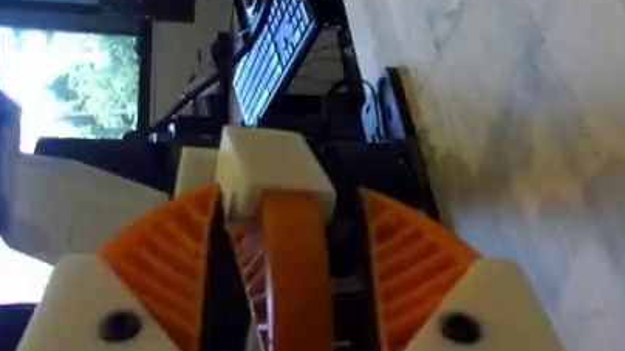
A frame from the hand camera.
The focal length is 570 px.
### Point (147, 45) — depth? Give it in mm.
3345 mm.

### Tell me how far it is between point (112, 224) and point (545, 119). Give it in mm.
That's roughly 231 mm.

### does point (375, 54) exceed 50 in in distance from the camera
No

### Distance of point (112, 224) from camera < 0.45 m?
Yes

